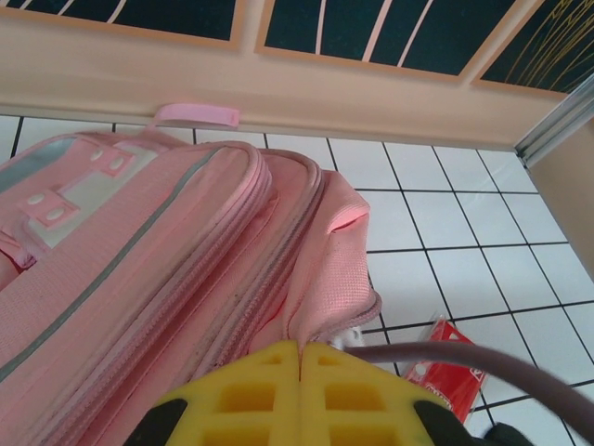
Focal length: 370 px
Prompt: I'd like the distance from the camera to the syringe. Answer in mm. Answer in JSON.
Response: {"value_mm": null}

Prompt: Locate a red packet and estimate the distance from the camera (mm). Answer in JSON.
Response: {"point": [451, 379], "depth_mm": 409}

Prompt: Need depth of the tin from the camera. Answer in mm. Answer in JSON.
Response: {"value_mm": null}

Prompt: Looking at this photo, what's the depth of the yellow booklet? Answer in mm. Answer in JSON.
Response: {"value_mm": null}

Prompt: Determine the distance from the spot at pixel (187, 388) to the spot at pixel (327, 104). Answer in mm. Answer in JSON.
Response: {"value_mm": 540}

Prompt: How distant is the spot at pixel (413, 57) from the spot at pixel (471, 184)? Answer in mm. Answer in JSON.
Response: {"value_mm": 234}

